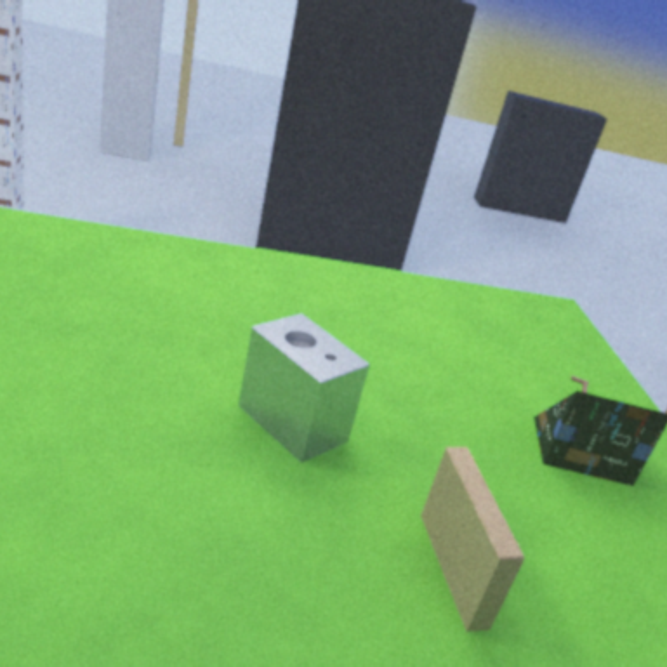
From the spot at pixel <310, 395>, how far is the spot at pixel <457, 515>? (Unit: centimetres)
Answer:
11 cm
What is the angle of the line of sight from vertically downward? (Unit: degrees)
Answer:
60 degrees
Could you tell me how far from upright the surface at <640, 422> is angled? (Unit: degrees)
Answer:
0 degrees
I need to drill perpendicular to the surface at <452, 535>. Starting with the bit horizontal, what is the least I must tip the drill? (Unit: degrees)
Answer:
0 degrees
